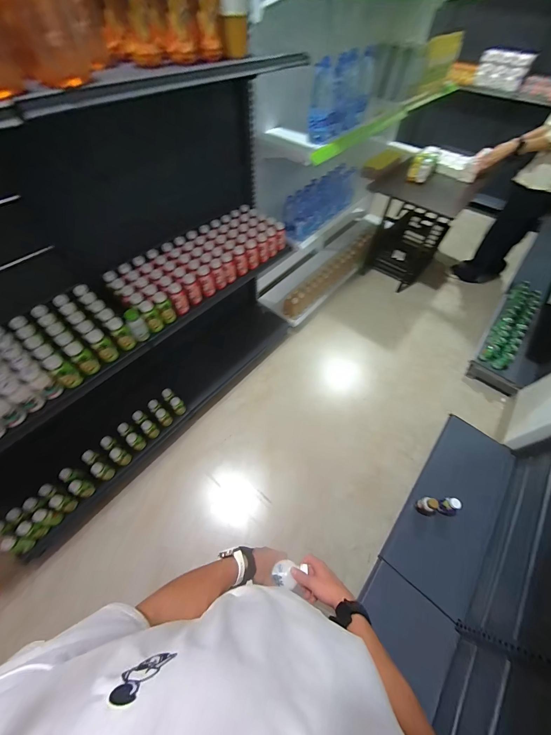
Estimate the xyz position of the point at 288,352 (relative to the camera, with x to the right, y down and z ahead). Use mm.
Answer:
(95, -107, 1874)

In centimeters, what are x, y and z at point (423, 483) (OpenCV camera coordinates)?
(74.7, 58.6, 134.8)

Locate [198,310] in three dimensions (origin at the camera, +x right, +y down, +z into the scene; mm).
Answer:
(-339, -253, 1176)

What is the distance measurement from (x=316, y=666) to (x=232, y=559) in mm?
308

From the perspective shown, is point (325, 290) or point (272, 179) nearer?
point (272, 179)

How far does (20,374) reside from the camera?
0.807 meters

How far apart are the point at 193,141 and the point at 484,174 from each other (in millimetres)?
1977

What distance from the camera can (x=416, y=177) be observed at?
1.885 meters

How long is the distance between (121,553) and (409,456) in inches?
61.26

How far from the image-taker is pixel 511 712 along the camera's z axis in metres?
0.807

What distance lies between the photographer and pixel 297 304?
1932 millimetres

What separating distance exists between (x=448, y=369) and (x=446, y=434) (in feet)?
1.703

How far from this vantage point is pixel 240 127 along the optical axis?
121.2 cm

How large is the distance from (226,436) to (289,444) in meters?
0.385

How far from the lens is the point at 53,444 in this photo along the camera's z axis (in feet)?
4.097

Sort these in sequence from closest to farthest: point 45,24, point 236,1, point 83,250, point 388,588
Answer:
point 45,24 → point 236,1 → point 83,250 → point 388,588

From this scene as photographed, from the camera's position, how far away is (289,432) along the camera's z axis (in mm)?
1667

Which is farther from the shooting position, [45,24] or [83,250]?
[83,250]

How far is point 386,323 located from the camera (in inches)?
77.47

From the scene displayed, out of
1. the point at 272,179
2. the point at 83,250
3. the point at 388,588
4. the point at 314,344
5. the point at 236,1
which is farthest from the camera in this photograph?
the point at 314,344

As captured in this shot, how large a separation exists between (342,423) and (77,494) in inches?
55.55

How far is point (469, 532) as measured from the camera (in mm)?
1223

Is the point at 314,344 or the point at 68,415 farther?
the point at 314,344
